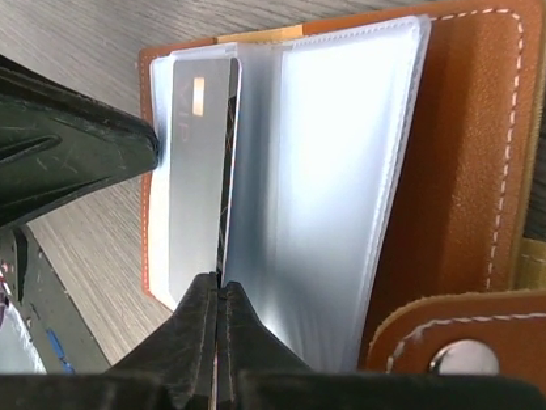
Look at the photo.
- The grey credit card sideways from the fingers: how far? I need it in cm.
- left by 0.3 cm
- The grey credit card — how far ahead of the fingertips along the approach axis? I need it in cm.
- 4.1 cm
